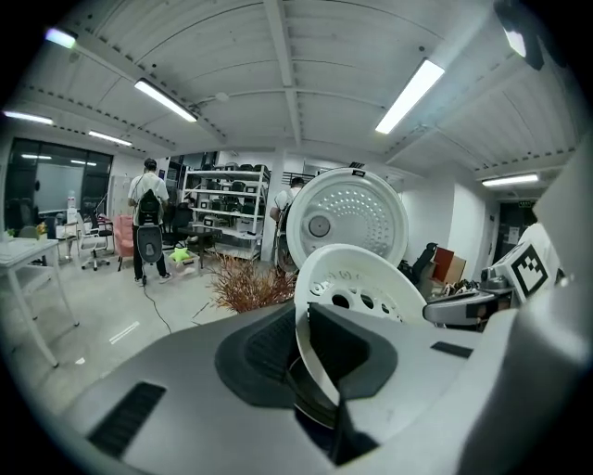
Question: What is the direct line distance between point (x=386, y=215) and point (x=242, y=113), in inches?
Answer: Just about 119 inches.

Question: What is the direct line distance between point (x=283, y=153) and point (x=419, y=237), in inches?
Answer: Just about 151 inches.

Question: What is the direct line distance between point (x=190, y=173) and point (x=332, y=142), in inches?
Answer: Just about 131 inches.

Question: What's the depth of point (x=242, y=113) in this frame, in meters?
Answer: Somewhere near 1.96 meters.

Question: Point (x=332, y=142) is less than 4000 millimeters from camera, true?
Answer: Yes

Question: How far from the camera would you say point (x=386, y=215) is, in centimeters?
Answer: About 28 centimeters from the camera.

